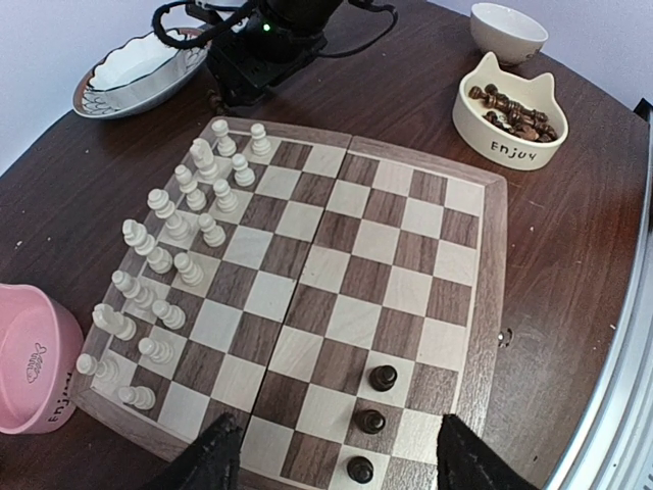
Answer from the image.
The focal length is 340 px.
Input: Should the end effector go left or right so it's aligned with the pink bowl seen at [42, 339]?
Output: left
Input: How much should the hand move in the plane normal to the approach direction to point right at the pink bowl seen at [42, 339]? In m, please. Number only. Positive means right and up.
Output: -0.259, -0.071
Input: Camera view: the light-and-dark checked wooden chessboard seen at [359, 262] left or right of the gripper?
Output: right
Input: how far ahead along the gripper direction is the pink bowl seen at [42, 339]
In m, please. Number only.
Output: 0.104
